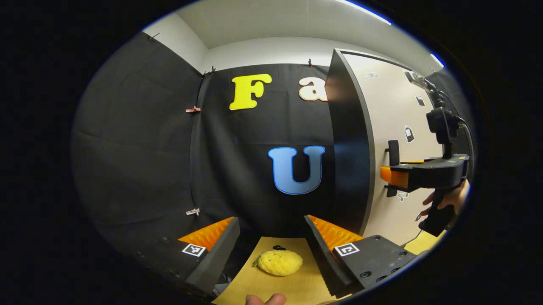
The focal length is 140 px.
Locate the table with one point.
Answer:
(297,286)

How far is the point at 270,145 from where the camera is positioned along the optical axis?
0.781m

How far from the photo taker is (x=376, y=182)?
24.9cm

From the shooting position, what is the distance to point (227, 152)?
78.5cm

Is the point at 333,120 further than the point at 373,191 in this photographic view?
Yes

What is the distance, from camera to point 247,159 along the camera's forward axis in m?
0.785

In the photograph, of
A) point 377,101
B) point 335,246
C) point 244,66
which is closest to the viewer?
point 335,246

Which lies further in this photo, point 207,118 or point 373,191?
point 207,118

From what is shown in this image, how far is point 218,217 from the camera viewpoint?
2.535 feet

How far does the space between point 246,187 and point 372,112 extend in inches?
29.15

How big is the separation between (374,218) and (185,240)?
1.329 ft

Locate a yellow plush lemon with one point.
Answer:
(280,262)

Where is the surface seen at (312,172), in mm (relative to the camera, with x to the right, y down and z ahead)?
(242, 118, 751)

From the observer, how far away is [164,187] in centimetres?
51.9

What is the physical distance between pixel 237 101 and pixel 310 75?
57.8cm

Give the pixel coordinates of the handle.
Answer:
[393,153]

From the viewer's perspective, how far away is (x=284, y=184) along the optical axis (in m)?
0.759

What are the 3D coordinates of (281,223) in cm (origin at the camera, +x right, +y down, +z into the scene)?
(6.9, 49.4, 75.4)

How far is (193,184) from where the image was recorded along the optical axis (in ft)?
2.418

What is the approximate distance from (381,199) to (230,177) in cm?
75.1
